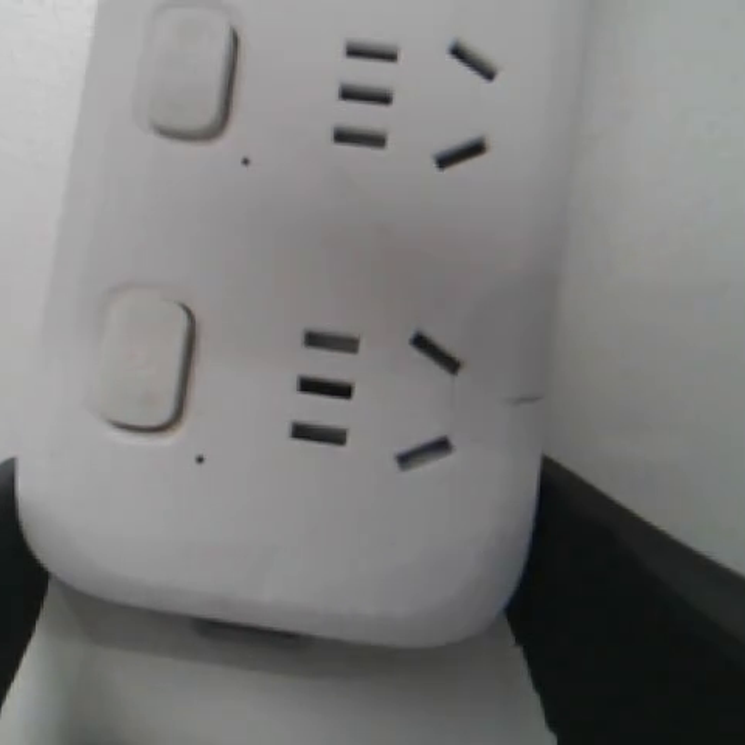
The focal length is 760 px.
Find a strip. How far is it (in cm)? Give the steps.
Position in the image: (287, 512)
Edge pixels: (51, 277), (548, 329)
Span in the image = √((548 − 51)² + (329 − 277)²) = 500 px
Actual span ≈ 6.6 cm
Depth = focal length × actual span ÷ span in the image = 760 × 6.6 ÷ 500 = 10.0 cm
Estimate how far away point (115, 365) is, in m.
0.100
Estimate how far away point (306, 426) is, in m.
0.098
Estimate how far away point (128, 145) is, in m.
0.105
